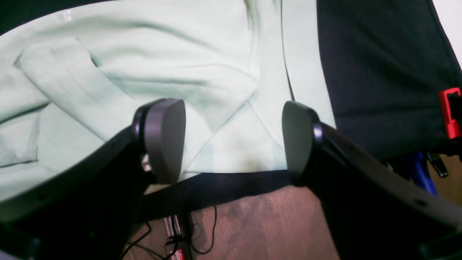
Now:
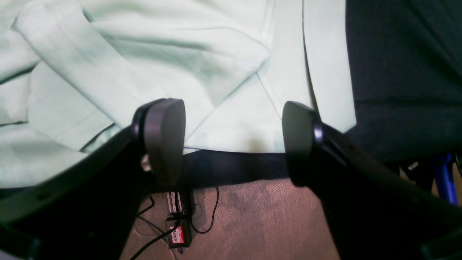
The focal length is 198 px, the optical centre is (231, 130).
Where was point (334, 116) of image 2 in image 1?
hidden
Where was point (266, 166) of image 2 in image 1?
[264, 182]
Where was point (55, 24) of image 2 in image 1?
[64, 70]
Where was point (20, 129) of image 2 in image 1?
[29, 168]
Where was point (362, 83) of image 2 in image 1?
[340, 102]
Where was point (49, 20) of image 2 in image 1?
[58, 67]
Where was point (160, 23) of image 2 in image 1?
[160, 63]
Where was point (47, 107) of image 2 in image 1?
[57, 146]
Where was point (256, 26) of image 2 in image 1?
[244, 60]
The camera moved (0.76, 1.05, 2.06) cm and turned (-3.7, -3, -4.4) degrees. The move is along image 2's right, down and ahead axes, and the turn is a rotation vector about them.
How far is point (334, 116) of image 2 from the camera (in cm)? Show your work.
Match in image 1: hidden, so can't triangulate
Depth by eye: about 19.2 cm
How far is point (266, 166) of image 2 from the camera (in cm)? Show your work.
Match in image 1: (264, 182)
Lens distortion: small
With the camera's turn undone = (264, 182) rotated by (3.7, 3, 4.4) degrees = (271, 172)
Parallax in y = 172 - 166 = 6 px, too small to triangulate
Depth by eye: about 19.1 cm
